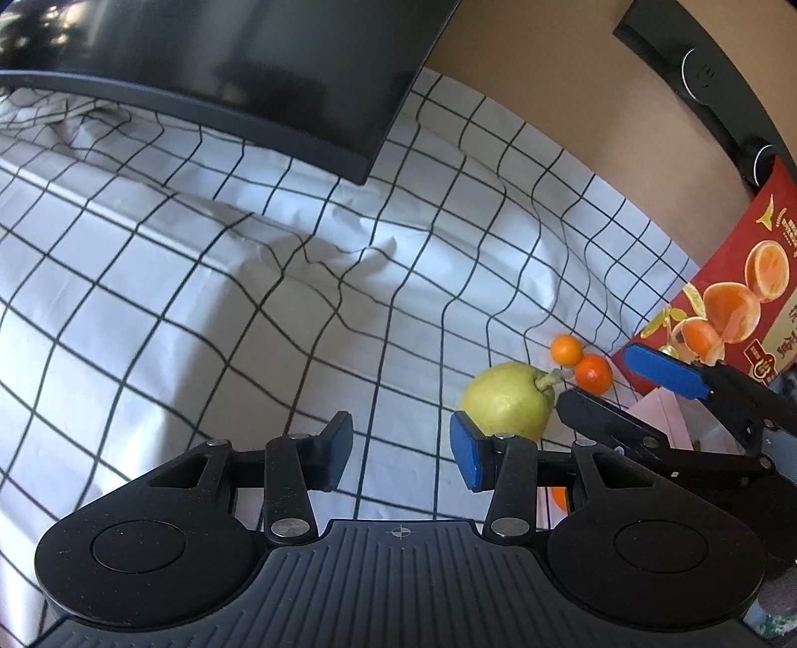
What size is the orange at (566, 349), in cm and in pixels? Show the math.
Actual size ≈ 3.1 cm
Endpoints: (566, 334), (566, 366)
Size in the image = 366 - 334 = 32 px
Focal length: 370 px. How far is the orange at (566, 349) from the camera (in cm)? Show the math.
Depth = focal length * actual size / size in the image = 370 * 3.1 / 32 = 35.8 cm
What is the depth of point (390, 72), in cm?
17.5
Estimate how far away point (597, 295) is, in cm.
37.3
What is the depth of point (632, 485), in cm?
7.0
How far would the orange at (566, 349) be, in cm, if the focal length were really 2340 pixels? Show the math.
Depth = focal length * actual size / size in the image = 2340 * 3.1 / 32 = 226.7 cm
